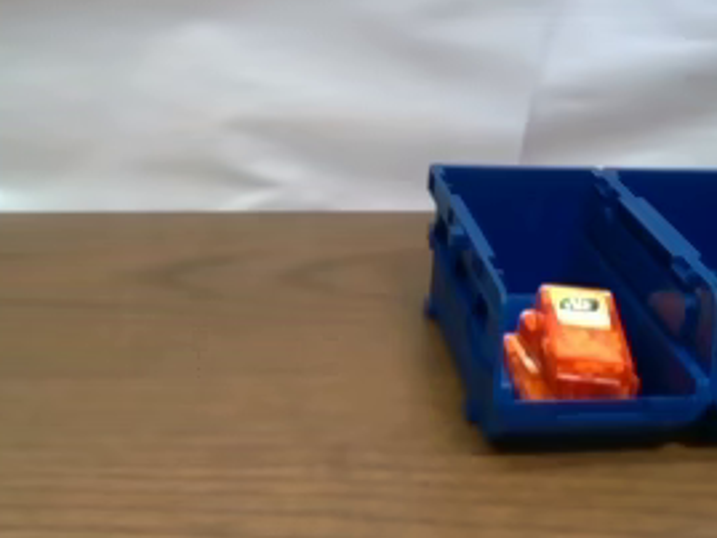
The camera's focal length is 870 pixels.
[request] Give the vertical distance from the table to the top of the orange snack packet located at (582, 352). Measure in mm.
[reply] 56mm
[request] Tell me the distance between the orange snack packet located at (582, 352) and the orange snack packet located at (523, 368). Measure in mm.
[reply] 33mm
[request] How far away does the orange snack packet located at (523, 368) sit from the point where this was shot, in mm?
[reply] 417mm
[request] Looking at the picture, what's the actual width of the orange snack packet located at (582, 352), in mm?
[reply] 39mm
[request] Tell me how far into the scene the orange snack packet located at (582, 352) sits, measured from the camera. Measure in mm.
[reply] 393mm
